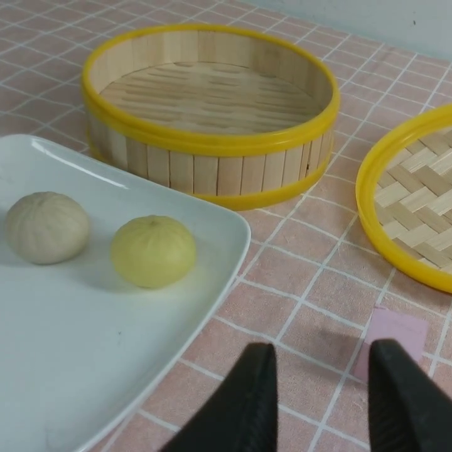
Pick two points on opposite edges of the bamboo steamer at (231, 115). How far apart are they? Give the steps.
True size ≈ 22.4 cm
Edge pixels: (84, 66), (333, 149)
Size in the image = sqrt((333 - 84)^2 + (149 - 66)^2) = 262 px
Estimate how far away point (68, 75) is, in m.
0.605
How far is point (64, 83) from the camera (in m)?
0.593
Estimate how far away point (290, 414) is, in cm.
33.0
